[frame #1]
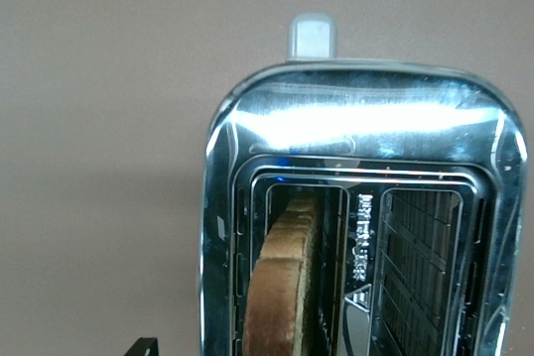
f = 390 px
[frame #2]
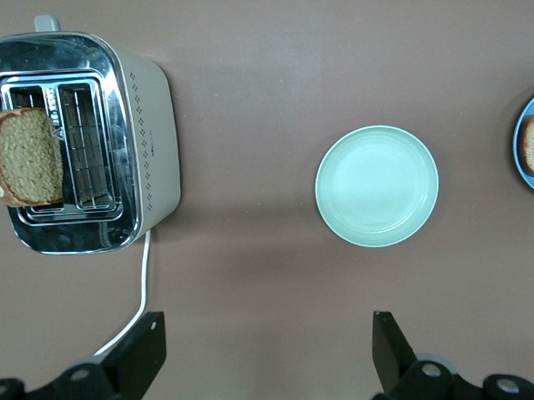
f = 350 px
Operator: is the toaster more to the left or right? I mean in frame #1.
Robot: Right
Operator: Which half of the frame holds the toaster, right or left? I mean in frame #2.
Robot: Left
